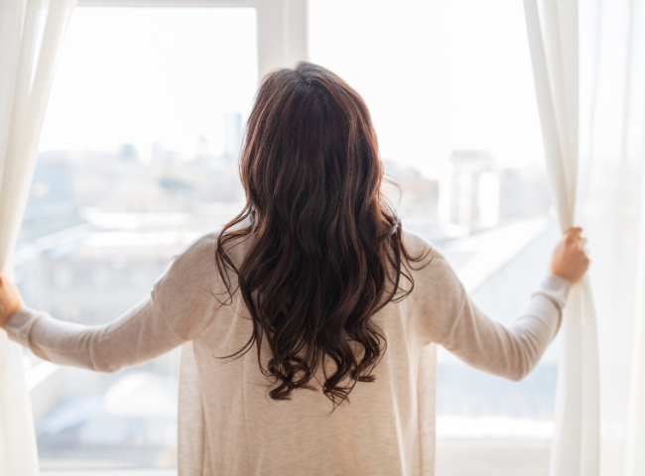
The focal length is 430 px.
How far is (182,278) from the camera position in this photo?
82 cm

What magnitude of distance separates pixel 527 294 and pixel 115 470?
4.65ft

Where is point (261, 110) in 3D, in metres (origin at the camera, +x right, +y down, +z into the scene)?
(-0.11, -0.24, 0.80)

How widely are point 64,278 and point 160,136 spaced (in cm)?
52

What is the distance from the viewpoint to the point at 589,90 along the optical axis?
1.04 metres

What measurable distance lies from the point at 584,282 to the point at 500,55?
667 mm

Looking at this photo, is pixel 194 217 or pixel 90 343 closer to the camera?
pixel 90 343

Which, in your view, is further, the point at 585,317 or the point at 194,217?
the point at 194,217

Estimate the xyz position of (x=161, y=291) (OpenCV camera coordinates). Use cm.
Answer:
(-31, 10, 83)

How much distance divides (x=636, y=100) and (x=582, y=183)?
0.23 meters

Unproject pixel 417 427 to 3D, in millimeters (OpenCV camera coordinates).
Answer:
(229, 460, 1035)

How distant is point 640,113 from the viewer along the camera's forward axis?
1.03 meters

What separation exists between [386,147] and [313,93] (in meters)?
0.52

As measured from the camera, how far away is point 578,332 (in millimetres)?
1067

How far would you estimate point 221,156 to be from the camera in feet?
4.12

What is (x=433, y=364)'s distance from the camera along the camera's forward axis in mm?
1054

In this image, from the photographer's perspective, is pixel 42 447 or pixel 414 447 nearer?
pixel 414 447

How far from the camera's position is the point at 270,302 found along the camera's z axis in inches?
30.8

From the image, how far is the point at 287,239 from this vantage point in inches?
30.5

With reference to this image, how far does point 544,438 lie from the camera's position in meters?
1.41

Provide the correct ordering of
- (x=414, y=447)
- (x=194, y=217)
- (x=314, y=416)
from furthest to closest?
(x=194, y=217)
(x=414, y=447)
(x=314, y=416)

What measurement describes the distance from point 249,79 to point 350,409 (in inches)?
35.6

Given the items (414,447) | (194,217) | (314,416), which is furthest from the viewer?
(194,217)
